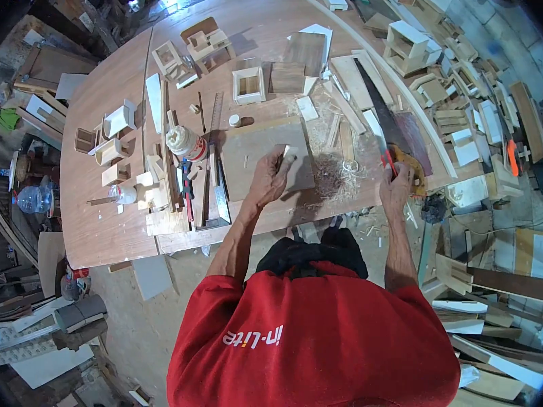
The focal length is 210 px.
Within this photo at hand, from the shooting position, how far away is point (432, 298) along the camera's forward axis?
3.757 feet

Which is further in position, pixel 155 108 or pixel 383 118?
pixel 155 108

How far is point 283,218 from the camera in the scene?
1.869 feet

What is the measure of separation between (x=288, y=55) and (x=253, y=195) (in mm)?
522

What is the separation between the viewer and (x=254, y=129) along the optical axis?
57.3 cm

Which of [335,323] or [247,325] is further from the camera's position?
[247,325]

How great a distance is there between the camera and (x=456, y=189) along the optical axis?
1.650 feet

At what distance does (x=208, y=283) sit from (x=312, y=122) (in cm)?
49.8

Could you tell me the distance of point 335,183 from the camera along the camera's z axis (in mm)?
555

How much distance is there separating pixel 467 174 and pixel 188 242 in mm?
980

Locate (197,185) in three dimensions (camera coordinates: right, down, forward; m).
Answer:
(-0.221, -0.054, 0.601)

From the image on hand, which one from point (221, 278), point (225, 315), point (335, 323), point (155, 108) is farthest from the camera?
point (155, 108)

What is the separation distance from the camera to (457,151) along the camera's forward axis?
44.1 cm

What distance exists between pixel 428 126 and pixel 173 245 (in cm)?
92.9

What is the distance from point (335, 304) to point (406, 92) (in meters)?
0.68

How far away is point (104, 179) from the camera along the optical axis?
613 mm

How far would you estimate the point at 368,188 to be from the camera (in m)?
0.54

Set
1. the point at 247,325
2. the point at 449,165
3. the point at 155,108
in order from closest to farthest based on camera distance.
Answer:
the point at 247,325, the point at 449,165, the point at 155,108

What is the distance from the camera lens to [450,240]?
1.20 m

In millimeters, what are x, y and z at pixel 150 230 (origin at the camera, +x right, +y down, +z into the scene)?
(-409, 88, 618)

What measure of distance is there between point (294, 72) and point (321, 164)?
310mm

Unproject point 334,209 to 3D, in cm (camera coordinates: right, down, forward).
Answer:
(17.4, 1.5, 55.6)

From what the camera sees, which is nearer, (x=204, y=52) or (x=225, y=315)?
(x=225, y=315)
